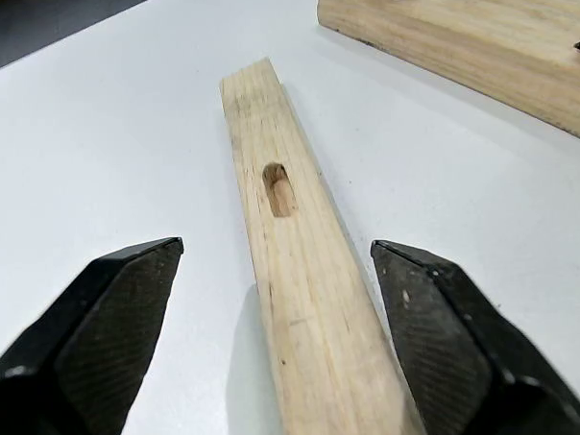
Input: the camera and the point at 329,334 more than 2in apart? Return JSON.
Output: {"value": true}
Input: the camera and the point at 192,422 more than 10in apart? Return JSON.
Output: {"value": false}
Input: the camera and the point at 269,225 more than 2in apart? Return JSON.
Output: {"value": true}
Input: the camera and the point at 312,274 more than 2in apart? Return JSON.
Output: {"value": true}
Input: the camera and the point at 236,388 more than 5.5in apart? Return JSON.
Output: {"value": false}
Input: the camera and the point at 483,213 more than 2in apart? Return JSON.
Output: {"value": true}
